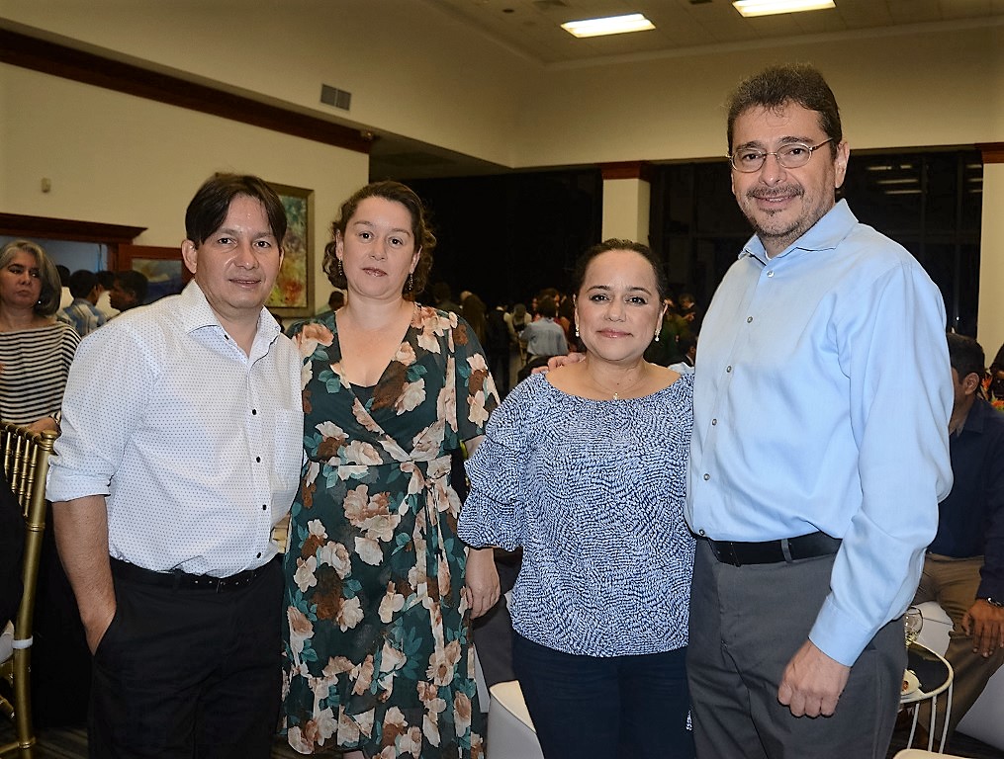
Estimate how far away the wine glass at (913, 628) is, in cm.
312.7
